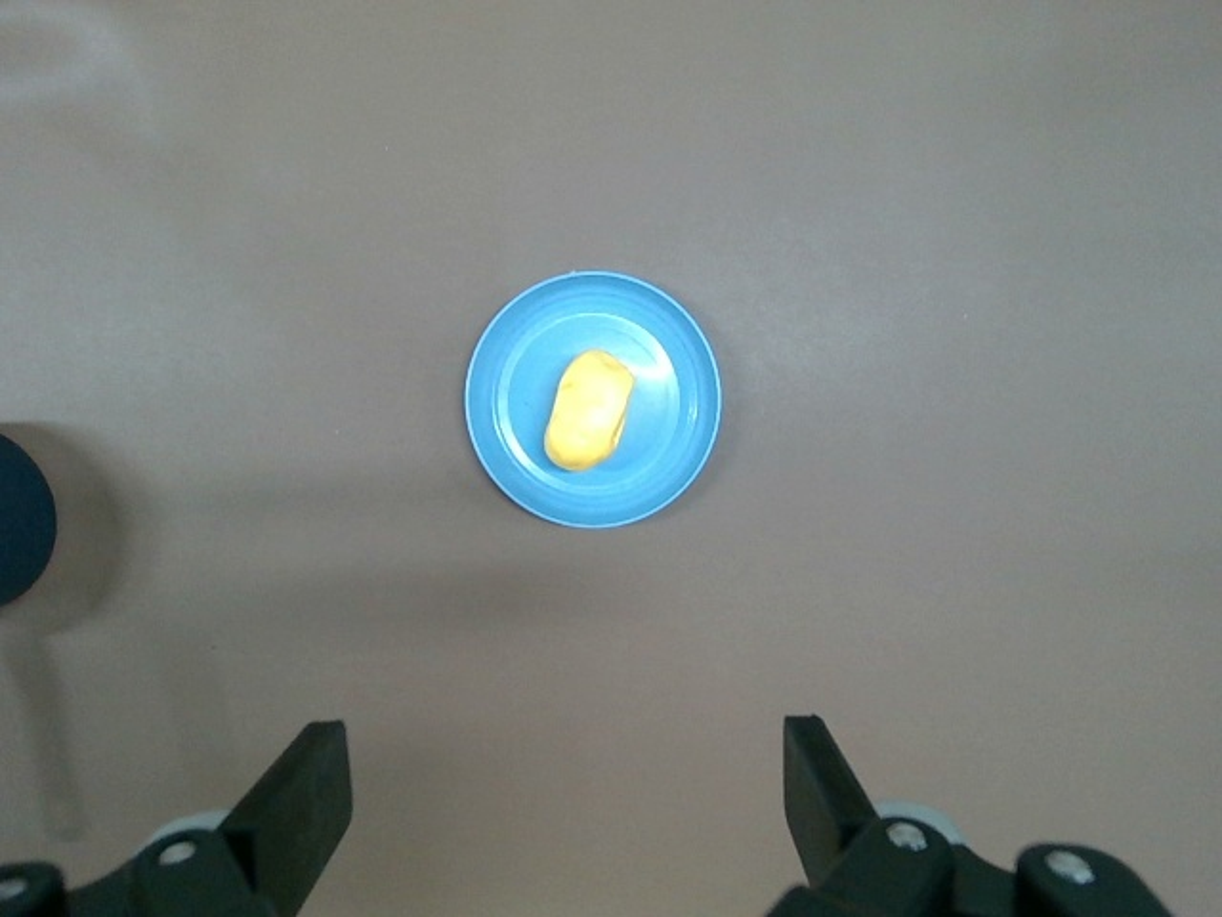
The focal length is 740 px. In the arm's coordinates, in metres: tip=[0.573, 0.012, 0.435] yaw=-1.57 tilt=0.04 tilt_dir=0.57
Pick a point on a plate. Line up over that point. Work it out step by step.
Plate: pixel (505, 459)
Going straight down, the gripper lands at: (609, 493)
Gap right in the picture ≈ -0.082 m
Gap up in the picture ≈ 0.028 m
Picture right, in the arm's axes = (cos(yaw), sin(yaw)) = (cos(-1.57), sin(-1.57)) = (0.001, -1.000)
Picture up, in the arm's axes = (-sin(yaw), cos(yaw)) = (1.000, 0.001)
Move = gap right × picture right + gap up × picture up = -0.082 × (0.001, -1.000) + 0.028 × (1.000, 0.001) = (0.028, 0.082) m
New position = tip + move = (0.573, 0.012) + (0.028, 0.082) = (0.601, 0.094) m
Distance to move = √(0.028² + 0.082²) = 0.087 m
Already lined up (within 0.02 m)? 0.087 ≥ 0.02, so no
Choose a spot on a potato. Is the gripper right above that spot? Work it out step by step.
Potato: pixel (589, 411)
Going straight down, the gripper lands at: (609, 493)
Gap right in the picture ≈ -0.013 m
Gap up in the picture ≈ 0.066 m
Picture right, in the arm's axes = (cos(yaw), sin(yaw)) = (cos(-1.57), sin(-1.57)) = (0.001, -1.000)
Picture up, in the arm's axes = (-sin(yaw), cos(yaw)) = (1.000, 0.001)
Move = gap right × picture right + gap up × picture up = -0.013 × (0.001, -1.000) + 0.066 × (1.000, 0.001) = (0.066, 0.013) m
New position = tip + move = (0.573, 0.012) + (0.066, 0.013) = (0.639, 0.025) m
Distance to move = √(0.066² + 0.013²) = 0.067 m
Lined up (within 0.02 m)? 0.067 ≥ 0.02, so no
